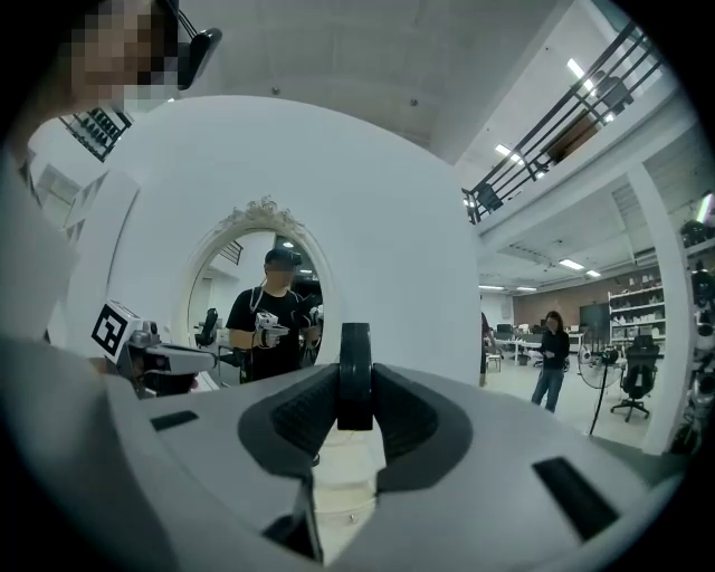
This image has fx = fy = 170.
Input: Distance of the thin black round compact at 353,375 from camera < 0.073 m? (Y/N)
Output: N
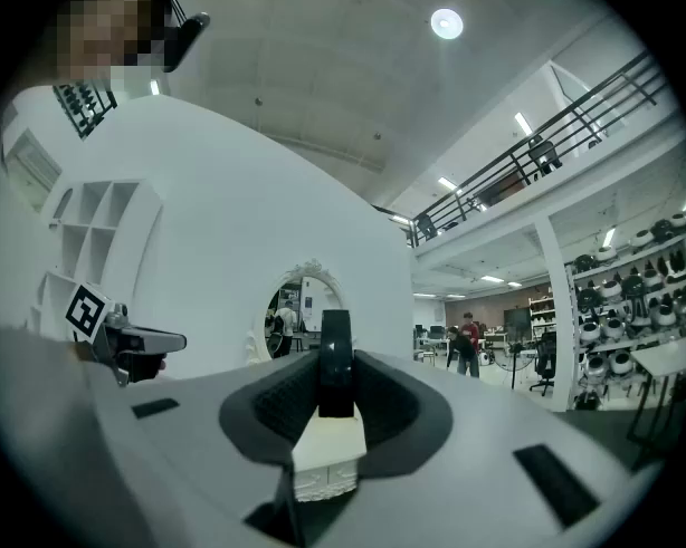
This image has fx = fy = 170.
Input: Distance of the black makeup case at 335,362 from camera < 0.04 m? (Y/N)
Output: N
